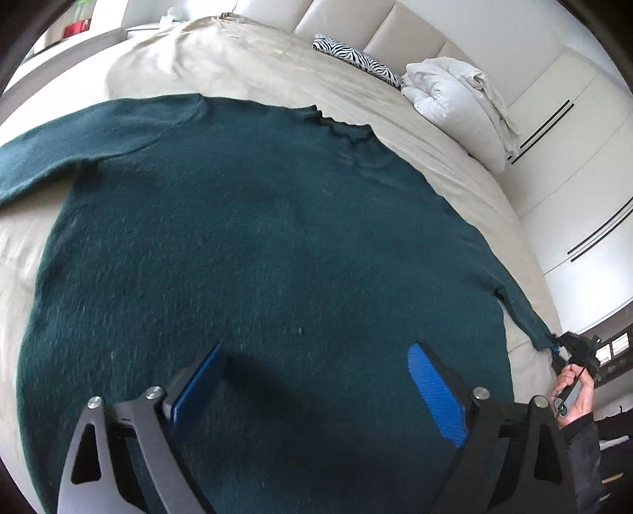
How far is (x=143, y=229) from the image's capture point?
129mm

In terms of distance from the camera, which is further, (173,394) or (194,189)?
(194,189)

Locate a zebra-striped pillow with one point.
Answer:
[356,59]

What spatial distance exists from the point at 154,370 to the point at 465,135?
1332mm

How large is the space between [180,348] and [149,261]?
0.057 meters

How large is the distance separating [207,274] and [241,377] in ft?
0.211

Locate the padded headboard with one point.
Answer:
(395, 23)

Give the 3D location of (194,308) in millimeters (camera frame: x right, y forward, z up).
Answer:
(-69, 125, -20)

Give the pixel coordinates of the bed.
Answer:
(245, 67)

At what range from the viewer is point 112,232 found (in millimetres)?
116

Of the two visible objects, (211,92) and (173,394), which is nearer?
(173,394)

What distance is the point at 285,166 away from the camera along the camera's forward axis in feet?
0.716

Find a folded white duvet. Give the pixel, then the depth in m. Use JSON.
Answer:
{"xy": [459, 106], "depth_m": 0.766}

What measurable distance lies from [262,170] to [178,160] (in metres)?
0.076

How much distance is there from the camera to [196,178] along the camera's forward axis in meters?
0.165

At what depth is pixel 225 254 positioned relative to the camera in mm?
150

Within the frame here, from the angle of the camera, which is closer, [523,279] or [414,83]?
[523,279]

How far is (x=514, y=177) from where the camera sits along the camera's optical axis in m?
1.440

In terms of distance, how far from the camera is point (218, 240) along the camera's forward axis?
0.498 feet

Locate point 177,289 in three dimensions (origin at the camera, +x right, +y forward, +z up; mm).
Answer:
(-81, 125, -9)

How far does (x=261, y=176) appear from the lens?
0.197 m
